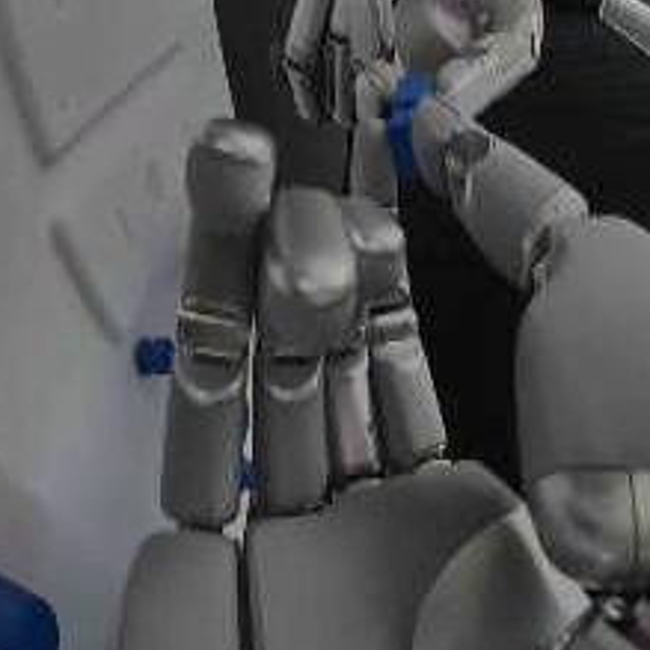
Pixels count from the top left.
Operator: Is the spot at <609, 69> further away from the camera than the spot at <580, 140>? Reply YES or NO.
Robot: YES
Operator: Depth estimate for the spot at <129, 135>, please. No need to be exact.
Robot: 17 cm
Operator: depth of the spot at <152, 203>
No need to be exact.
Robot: 19 cm
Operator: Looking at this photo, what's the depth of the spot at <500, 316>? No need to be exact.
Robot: 87 cm
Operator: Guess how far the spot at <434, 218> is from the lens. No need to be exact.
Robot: 110 cm
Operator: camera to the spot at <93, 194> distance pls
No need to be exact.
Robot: 15 cm
